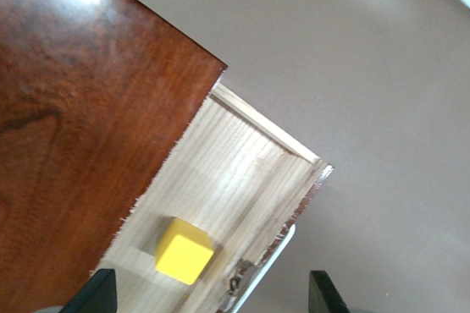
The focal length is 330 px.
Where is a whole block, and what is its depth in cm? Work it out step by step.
Location: (185, 251)
Edge pixels: (169, 276), (197, 227)
Apparent size = √((197 − 169)² + (276 − 227)²) = 56 px
Actual size ≈ 6.5 cm
Distance = focal length × actual size / apparent size = 330 × 6.5 / 56 = 38.3 cm
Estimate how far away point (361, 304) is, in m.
0.631
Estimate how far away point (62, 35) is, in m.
0.266
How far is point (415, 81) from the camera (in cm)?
55.7
